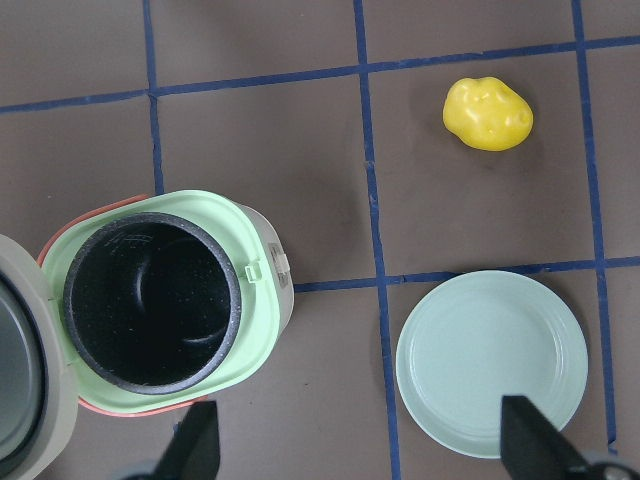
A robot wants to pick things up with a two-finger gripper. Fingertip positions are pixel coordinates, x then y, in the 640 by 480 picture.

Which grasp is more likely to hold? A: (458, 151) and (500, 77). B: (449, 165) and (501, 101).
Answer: A

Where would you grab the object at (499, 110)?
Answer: [[457, 149], [509, 85]]

